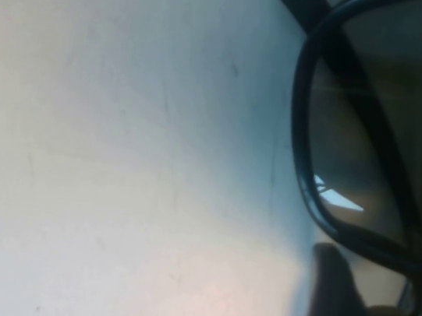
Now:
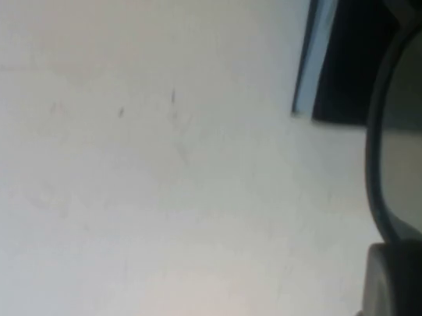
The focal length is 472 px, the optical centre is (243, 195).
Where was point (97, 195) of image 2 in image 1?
out of view
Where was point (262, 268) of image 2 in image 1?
[197, 188]
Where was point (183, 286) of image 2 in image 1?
[53, 235]
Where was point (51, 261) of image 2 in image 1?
out of view
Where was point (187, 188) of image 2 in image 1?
[14, 33]
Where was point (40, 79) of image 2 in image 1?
out of view
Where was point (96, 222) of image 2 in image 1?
out of view
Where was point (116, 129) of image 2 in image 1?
out of view
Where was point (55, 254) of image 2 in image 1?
out of view
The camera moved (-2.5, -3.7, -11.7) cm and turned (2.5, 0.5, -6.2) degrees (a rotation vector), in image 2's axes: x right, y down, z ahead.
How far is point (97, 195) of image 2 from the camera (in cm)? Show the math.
In image 1: out of view, so can't triangulate
Depth ≈ 23.1 cm
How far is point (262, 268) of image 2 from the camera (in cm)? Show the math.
In image 1: (197, 188)
Lens distortion: small
Without the rotation = (197, 188) rotated by (-2.5, -0.5, 6.2) degrees = (193, 203)
Shift in x = 193 − 262 = -69 px
Pixels from centre = 193 − 243 = -50 px
Depth = (focal length × move right − pixels from centre × move ahead) ÷ shift = (472 × (-2.5) − (-50) × (-11.7)) ÷ (-69) = (-1180 − 585) ÷ (-69) = -1765 ÷ (-69) = 25.6 cm
